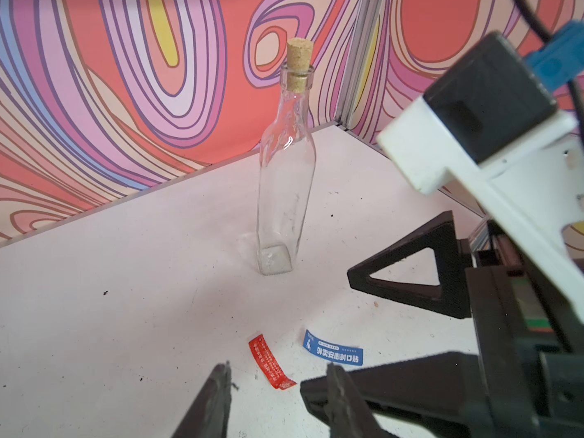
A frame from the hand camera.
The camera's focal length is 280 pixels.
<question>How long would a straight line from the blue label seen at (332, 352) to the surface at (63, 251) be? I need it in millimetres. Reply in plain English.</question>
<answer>Straight-line distance, the blue label seen at (332, 352) to the surface at (63, 251): 403 millimetres.</answer>
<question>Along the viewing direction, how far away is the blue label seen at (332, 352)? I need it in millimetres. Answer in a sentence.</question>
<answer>From the lens, the blue label seen at (332, 352) is about 340 millimetres away.</answer>
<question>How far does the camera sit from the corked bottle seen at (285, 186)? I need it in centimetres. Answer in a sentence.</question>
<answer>From the lens, the corked bottle seen at (285, 186) is about 30.2 centimetres away.</answer>
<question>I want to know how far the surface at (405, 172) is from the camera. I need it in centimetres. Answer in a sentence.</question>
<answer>The distance between the lens and the surface at (405, 172) is 11.5 centimetres.</answer>
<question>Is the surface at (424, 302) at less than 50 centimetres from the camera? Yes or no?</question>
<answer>yes</answer>
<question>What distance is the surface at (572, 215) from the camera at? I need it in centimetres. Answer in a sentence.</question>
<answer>Measured from the camera, the surface at (572, 215) is 11.0 centimetres away.</answer>
